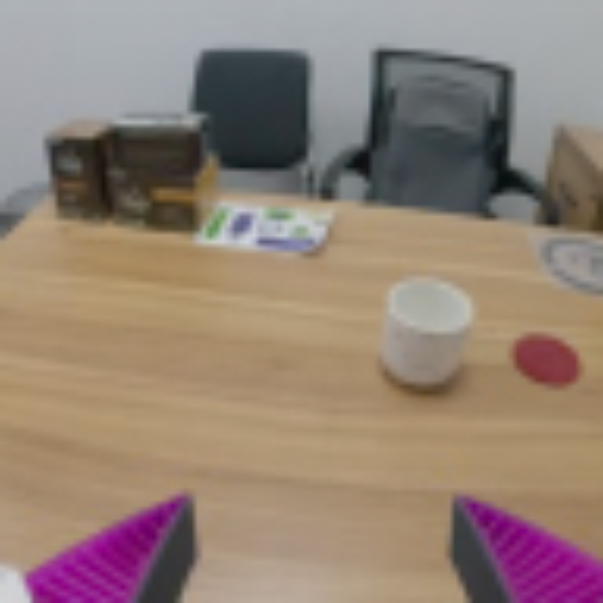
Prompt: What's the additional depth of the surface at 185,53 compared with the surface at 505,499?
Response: 136 cm

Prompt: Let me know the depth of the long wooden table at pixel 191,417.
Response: 53 cm

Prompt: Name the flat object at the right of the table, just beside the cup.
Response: A flat red disc.

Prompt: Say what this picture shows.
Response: It shows a gripper's view of a wooden table with a few objects on it and two chairs behind it.

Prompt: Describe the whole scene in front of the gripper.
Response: A light wooden table holds a white cup, a flat red disc, some dark boxes and a sheet with green and purple markings. Two dark chairs stand behind the table against a pale wall, and a cardboard box is partly visible on the right. The magenta and dark grey gripper fingers show at the bottom corners.

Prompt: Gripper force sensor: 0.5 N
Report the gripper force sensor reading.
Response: 0.5 N

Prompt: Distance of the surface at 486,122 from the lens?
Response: 139 cm

